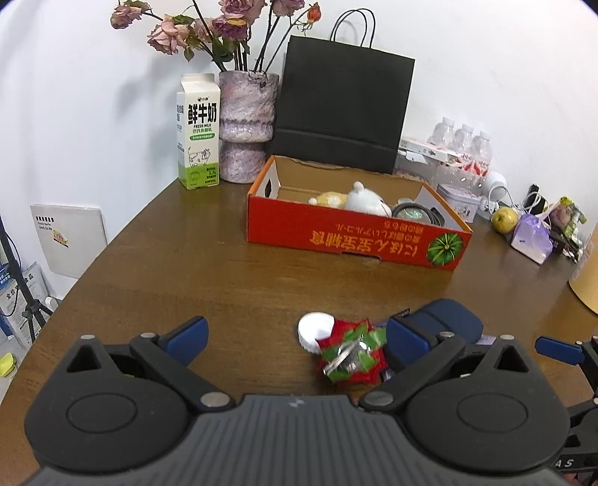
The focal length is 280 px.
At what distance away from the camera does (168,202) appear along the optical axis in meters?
0.468

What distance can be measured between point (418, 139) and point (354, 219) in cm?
42.8

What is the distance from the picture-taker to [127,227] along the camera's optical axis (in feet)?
1.261

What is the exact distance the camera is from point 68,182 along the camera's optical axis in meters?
0.680

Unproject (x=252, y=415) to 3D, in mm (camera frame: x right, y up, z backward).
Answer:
(-10, -37, -53)

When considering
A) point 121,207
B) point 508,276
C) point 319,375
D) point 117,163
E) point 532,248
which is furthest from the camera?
point 121,207

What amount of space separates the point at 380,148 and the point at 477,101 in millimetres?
354

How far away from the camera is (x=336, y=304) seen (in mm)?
303

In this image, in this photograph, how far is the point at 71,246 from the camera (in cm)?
80.0

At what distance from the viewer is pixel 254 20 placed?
346mm

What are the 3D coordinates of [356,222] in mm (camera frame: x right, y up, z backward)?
(76, 35, -355)

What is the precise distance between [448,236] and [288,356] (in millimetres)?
278

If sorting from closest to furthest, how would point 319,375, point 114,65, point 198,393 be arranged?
point 198,393 < point 319,375 < point 114,65

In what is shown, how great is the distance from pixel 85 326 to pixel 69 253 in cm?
89.9

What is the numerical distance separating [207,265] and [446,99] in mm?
665

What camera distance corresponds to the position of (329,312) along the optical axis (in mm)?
291

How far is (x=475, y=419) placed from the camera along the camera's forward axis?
44 mm

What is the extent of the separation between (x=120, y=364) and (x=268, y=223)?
29.8 cm

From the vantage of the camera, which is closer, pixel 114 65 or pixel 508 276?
pixel 508 276

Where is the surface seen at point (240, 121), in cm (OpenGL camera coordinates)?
(-11.1, 24.7, -49.3)

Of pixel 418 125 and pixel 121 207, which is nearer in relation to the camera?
pixel 418 125

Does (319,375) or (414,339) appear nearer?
(414,339)

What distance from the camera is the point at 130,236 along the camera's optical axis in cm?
36.4
